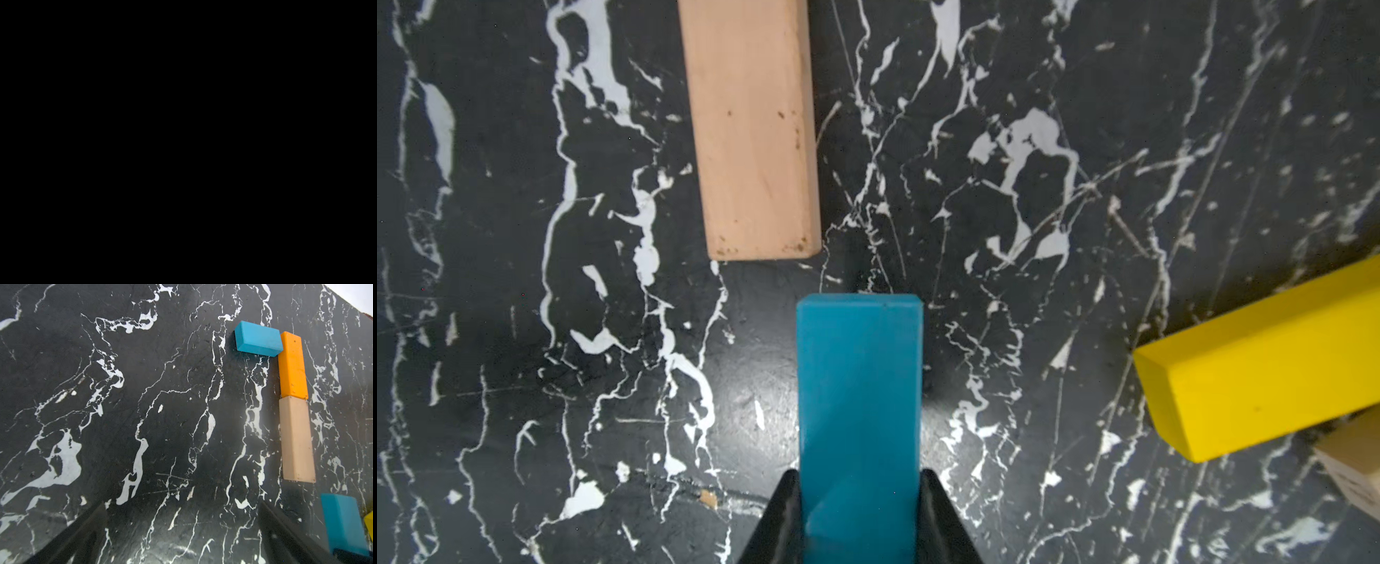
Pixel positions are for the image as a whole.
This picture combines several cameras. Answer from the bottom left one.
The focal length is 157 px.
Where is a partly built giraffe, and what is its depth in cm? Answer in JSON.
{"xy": [293, 400], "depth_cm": 18.5}
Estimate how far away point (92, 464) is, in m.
0.125
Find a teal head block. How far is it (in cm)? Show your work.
Pixel: (258, 338)
Edge pixels: (235, 334), (282, 343)
Apparent span = √((282 - 235)² + (343 - 334)²) = 48 px
Actual span ≈ 6.3 cm
Distance = focal length · actual span / apparent span = 157 · 6.3 / 48 = 20.6 cm
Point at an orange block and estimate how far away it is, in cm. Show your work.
Pixel: (292, 365)
Edge pixels: (278, 367), (304, 365)
Apparent span = √((304 - 278)² + (367 - 365)²) = 26 px
Actual span ≈ 3.3 cm
Distance = focal length · actual span / apparent span = 157 · 3.3 / 26 = 19.9 cm
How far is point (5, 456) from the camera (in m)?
0.111
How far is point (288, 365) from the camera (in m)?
0.198
